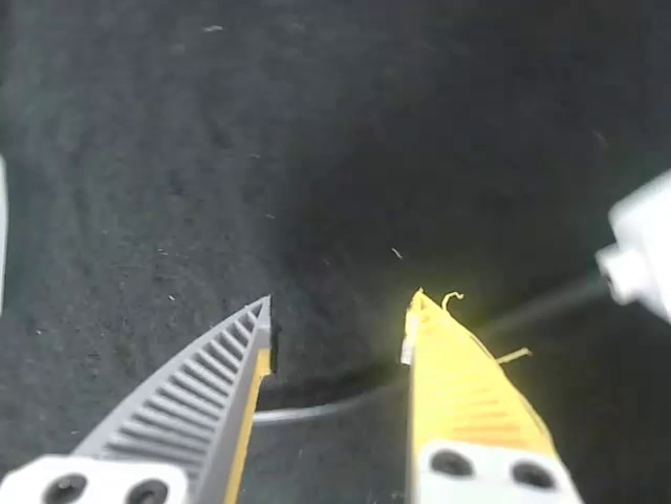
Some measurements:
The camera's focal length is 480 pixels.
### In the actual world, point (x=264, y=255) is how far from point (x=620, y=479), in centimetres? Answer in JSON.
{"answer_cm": 13.3}

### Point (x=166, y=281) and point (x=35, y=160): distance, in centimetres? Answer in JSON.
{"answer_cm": 4.6}

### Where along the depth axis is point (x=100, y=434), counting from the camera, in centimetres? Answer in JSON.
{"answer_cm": 8.0}

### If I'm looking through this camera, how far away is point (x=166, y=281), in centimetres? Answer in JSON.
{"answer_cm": 13.5}

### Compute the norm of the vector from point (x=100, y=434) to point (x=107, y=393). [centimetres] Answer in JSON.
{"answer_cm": 7.0}

